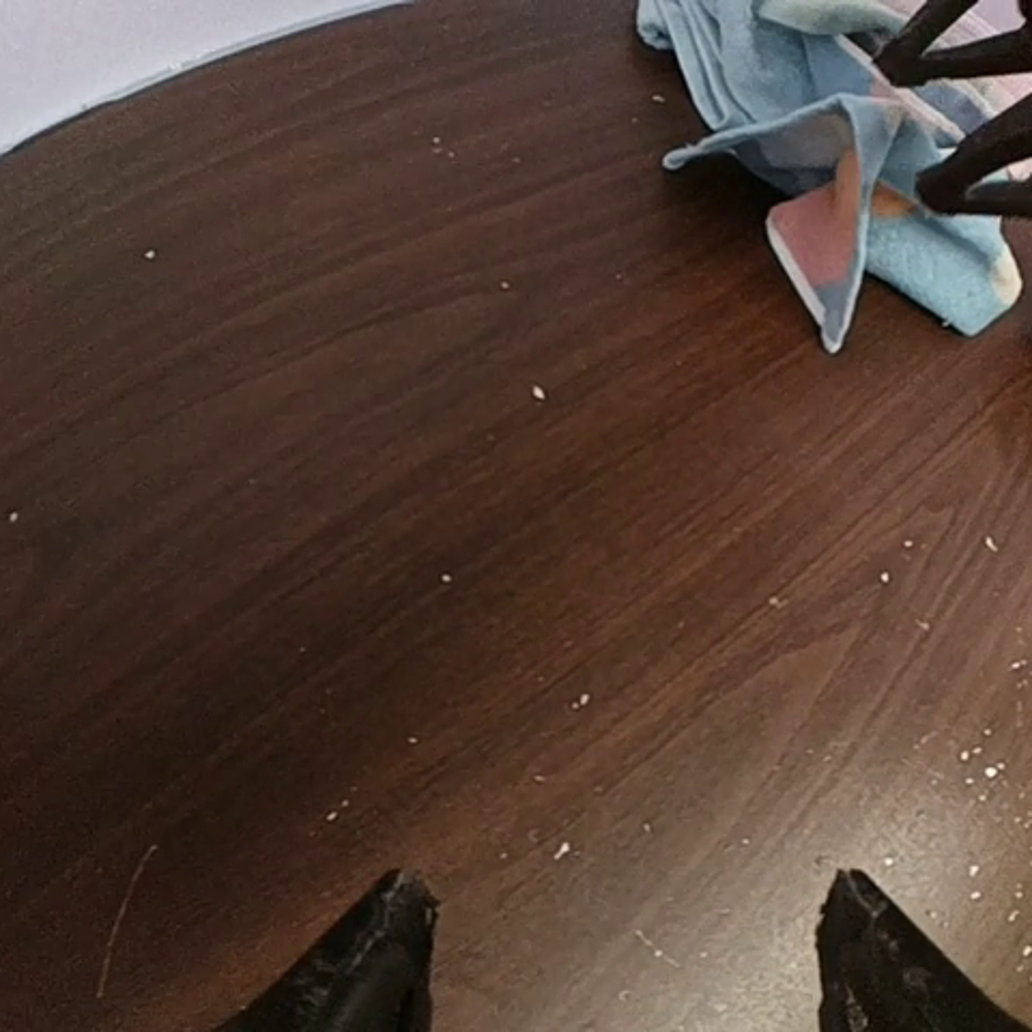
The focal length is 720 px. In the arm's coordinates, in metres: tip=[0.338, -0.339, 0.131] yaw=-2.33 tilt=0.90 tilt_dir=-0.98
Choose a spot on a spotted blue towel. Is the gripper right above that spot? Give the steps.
Spotted blue towel: pixel (800, 117)
Where the gripper would land: (518, 883)
Offset right in the image: about 0.090 m
Offset up in the image: about 0.290 m
Image right, in the arm's axes = (cos(yaw), sin(yaw)) = (cos(-2.33), sin(-2.33)) = (-0.688, -0.725)
Image up, in the arm's axes = (-sin(yaw), cos(yaw)) = (0.725, -0.688)
Move = offset right * image right + offset up * image up = 0.090 * (-0.688, -0.725) + 0.290 * (0.725, -0.688) = (0.148, -0.265) m
New position = tip + move = (0.338, -0.339) + (0.148, -0.265) = (0.486, -0.604) m
Distance to move = sqrt(0.148^2 + (-0.265)^2) = 0.304 m
Lined up (within 0.02 m)? 0.304 >= 0.02, so no
